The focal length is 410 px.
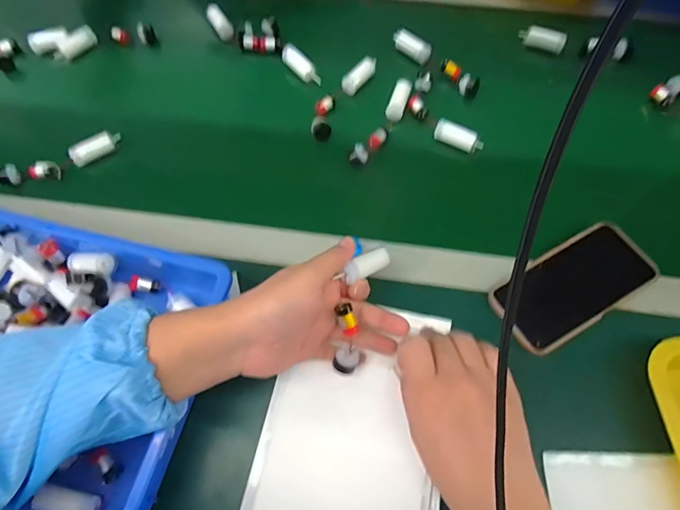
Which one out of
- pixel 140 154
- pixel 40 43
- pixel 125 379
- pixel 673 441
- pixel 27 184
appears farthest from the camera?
pixel 140 154

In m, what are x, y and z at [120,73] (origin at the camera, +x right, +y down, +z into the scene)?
(-0.427, -0.353, 0.799)

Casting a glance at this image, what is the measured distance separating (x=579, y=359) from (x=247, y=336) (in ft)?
1.06

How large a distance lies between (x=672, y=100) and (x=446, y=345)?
1.546 ft

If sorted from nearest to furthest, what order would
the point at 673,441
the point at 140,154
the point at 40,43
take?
the point at 673,441
the point at 40,43
the point at 140,154

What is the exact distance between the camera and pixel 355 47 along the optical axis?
0.81m

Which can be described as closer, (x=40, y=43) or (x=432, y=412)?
(x=432, y=412)

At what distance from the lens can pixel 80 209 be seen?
1.631 feet

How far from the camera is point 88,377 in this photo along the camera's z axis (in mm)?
255

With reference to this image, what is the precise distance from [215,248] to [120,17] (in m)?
0.55

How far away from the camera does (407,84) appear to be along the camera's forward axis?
52.8 centimetres

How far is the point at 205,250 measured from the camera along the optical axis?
48.8 cm

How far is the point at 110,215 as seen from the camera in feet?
1.64

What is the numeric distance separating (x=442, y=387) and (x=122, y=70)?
2.742ft

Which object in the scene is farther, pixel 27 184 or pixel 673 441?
pixel 27 184

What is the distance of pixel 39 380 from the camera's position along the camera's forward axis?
257mm

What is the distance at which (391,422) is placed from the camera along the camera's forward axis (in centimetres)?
35.7

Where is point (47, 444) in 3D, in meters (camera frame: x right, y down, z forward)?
(-0.182, 0.117, 0.255)

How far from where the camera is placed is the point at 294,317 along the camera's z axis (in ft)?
0.99

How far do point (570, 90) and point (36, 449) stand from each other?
0.67m

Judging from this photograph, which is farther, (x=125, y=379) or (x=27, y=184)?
(x=27, y=184)

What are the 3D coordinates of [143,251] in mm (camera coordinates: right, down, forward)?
(-199, -4, 416)

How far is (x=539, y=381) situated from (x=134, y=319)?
0.36m
